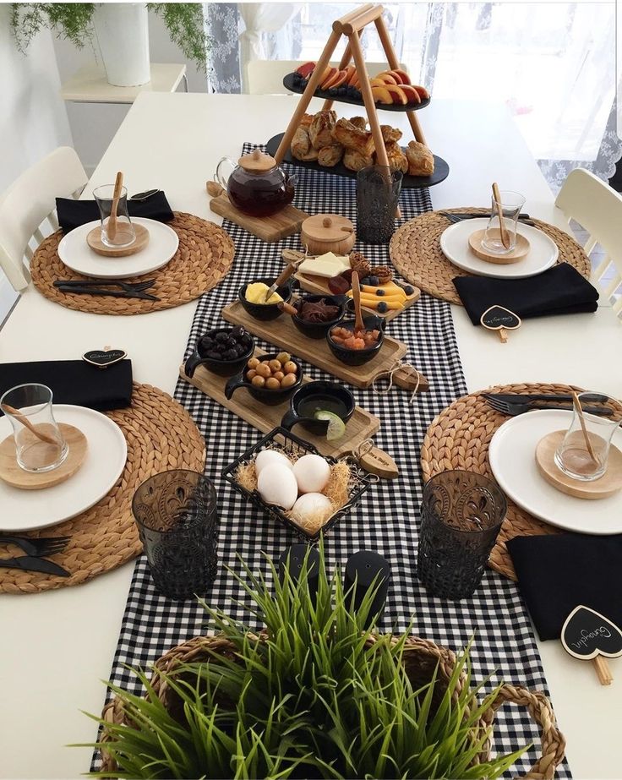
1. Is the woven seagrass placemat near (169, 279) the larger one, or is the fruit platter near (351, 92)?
The woven seagrass placemat, by longest dimension.
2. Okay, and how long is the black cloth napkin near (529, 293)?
It measures roughly 0.25 metres.
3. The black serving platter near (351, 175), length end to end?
Approximately 0.38 metres.
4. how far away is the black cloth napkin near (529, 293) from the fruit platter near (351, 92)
0.60 metres
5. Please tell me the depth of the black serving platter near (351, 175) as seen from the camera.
The black serving platter near (351, 175) sits about 2.24 metres away.
